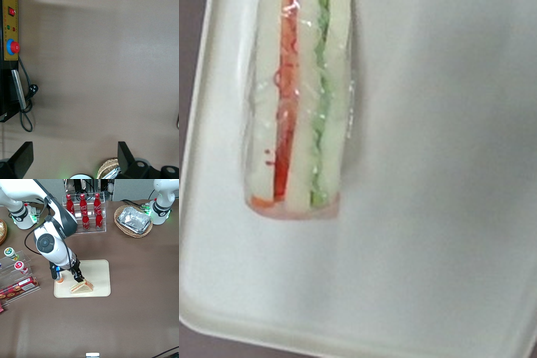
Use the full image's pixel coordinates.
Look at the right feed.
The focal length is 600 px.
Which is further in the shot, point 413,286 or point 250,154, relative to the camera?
point 413,286

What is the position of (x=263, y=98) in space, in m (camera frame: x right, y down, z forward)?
(-0.047, -0.040, 0.299)

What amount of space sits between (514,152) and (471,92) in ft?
0.165

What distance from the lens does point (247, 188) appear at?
0.964 feet

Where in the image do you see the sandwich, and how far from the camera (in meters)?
(302,78), 0.305 meters

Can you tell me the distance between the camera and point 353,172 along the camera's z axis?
390mm

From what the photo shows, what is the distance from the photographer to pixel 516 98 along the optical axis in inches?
14.56

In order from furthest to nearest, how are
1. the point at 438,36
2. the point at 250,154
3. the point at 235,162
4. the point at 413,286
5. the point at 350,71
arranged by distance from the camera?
the point at 413,286 > the point at 235,162 > the point at 438,36 > the point at 350,71 > the point at 250,154

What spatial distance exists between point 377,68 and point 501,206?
0.125m

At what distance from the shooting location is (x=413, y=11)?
0.351 meters

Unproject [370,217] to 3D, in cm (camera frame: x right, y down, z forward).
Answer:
(0.8, 2.6, 40.1)

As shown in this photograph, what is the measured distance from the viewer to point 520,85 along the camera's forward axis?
0.367 meters

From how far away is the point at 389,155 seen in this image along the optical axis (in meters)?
0.385

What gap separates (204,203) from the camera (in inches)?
15.69

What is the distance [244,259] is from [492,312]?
18.1 centimetres

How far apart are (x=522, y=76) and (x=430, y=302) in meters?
0.171

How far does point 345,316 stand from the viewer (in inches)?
16.99

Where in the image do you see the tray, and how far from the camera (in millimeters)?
[485, 154], 383 millimeters

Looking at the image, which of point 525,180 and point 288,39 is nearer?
point 288,39
